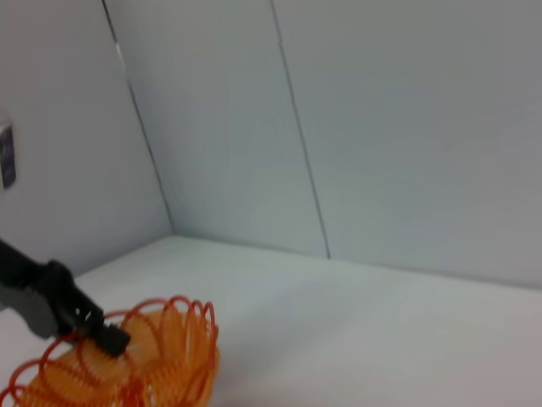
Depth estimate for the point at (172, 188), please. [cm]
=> 88.5
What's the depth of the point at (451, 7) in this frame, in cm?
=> 42.8
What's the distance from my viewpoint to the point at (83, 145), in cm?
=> 83.7
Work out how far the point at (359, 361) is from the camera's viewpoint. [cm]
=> 42.8
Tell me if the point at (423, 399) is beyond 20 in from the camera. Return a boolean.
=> false
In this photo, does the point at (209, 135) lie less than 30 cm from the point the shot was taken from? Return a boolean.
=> false
